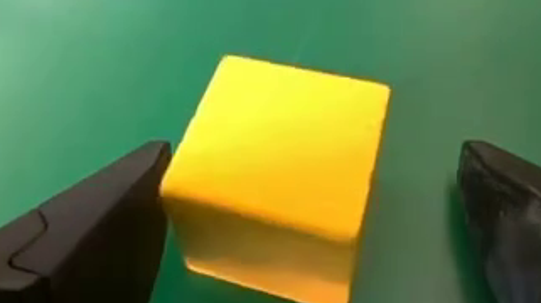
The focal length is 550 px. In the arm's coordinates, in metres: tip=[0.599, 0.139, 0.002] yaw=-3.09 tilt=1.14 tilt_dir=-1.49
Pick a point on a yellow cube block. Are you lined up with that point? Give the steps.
Yellow cube block: at (277, 179)
Going straight down, the gripper lands at: (322, 169)
Offset right in the image ≈ -0.007 m
Offset up in the image ≈ -0.021 m
Image right, in the arm's axes = (cos(yaw), sin(yaw)) = (cos(-3.09), sin(-3.09)) = (-0.999, -0.052)
Image up, in the arm's axes = (-sin(yaw), cos(yaw)) = (0.052, -0.999)
Move = offset right · image right + offset up · image up = -0.007 · (-0.999, -0.052) + (-0.021) · (0.052, -0.999) = (0.006, 0.021) m
Goal = tip + move = (0.599, 0.139) + (0.006, 0.021) = (0.605, 0.160) m
Distance to move = √(0.006² + 0.021²) = 0.022 m
Lined up (within 0.02 m)? 0.022 ≥ 0.02, so no
